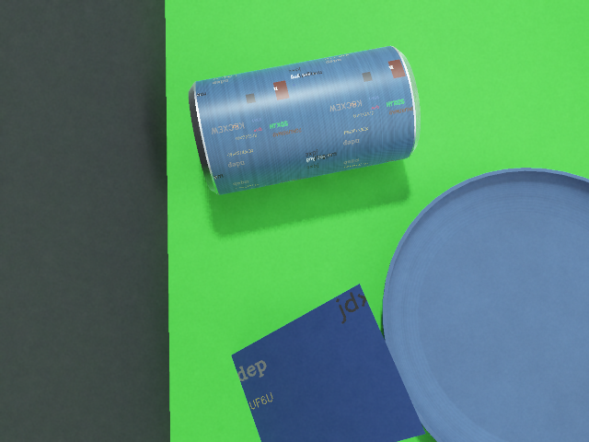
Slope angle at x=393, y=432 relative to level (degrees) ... 46°
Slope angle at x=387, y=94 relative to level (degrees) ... 19°
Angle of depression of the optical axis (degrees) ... 72°
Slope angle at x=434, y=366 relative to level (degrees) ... 1°
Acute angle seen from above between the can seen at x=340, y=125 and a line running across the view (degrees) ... 12°
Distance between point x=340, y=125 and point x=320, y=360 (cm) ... 12.1 cm
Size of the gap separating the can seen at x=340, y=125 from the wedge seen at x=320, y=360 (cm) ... 7.5 cm
